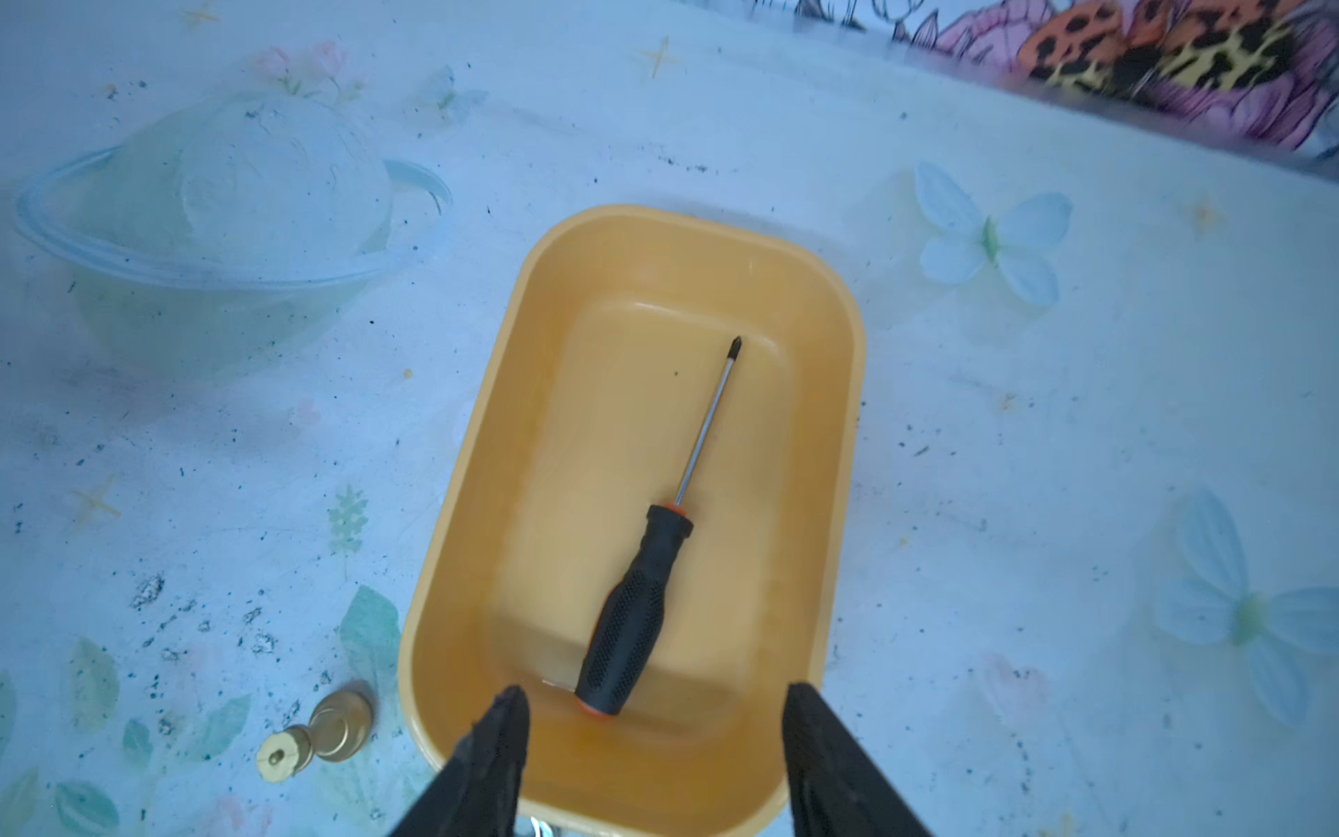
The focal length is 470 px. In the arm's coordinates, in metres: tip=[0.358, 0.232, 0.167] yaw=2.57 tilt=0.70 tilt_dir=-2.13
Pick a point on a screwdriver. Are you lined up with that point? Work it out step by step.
Screwdriver: at (630, 623)
Where the gripper would land if it went straight down: (658, 609)
Error right in the picture ≈ -0.013 m
Error up in the picture ≈ -0.005 m
Picture right, in the arm's axes = (cos(yaw), sin(yaw)) = (cos(2.57), sin(2.57)) = (-0.841, 0.541)
Picture up, in the arm's axes = (-sin(yaw), cos(yaw)) = (-0.541, -0.841)
Move = error right · picture right + error up · picture up = -0.013 · (-0.841, 0.541) + (-0.005) · (-0.541, -0.841) = (0.014, -0.003) m
Goal = tip + move = (0.358, 0.232) + (0.014, -0.003) = (0.372, 0.229) m
Distance to move = √(0.014² + (-0.003)²) = 0.014 m
Lined up (within 0.02 m)? 0.014 < 0.02, so yes
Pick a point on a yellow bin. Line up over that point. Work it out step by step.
Yellow bin: at (639, 286)
Where the gripper would land if it went straight down: (658, 609)
Error right in the picture ≈ -0.012 m
Error up in the picture ≈ 0.166 m
Picture right, in the arm's axes = (cos(yaw), sin(yaw)) = (cos(2.57), sin(2.57)) = (-0.841, 0.541)
Picture up, in the arm's axes = (-sin(yaw), cos(yaw)) = (-0.541, -0.841)
Move = error right · picture right + error up · picture up = -0.012 · (-0.841, 0.541) + 0.166 · (-0.541, -0.841) = (-0.080, -0.146) m
Goal = tip + move = (0.358, 0.232) + (-0.080, -0.146) = (0.278, 0.086) m
Distance to move = √((-0.080)² + (-0.146)²) = 0.166 m
Lined up before moving (within 0.02 m)? 0.166 ≥ 0.02, so no
